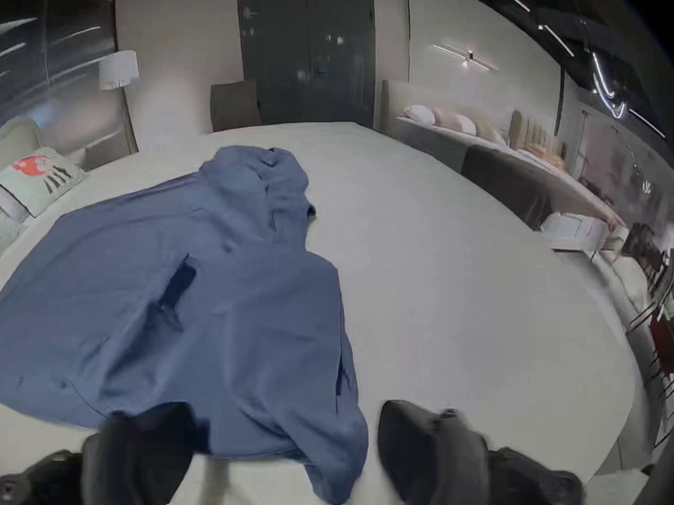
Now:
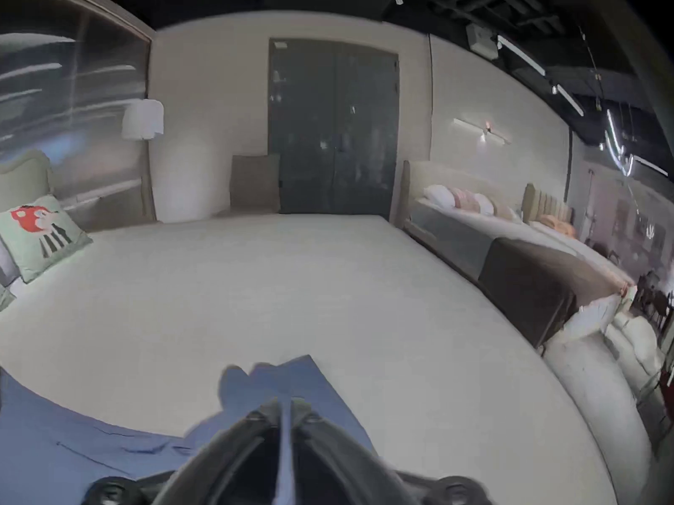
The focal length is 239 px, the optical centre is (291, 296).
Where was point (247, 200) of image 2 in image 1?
[228, 123]
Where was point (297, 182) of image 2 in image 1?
[276, 106]
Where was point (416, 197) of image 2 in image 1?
[396, 115]
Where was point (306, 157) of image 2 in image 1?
[284, 82]
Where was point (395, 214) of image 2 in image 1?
[378, 128]
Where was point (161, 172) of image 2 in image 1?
[141, 113]
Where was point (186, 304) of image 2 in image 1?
[186, 165]
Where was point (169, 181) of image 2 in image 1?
[150, 121]
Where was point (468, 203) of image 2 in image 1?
[449, 121]
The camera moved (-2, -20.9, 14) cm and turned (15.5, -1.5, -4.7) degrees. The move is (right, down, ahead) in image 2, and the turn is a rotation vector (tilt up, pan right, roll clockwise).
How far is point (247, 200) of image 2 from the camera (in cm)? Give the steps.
Match in image 1: (228, 123)
Lens distortion: too large to triangulate
Depth ≈ 164.6 cm
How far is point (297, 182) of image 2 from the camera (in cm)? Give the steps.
Match in image 1: (276, 106)
Lens distortion: too large to triangulate
Depth ≈ 242.2 cm
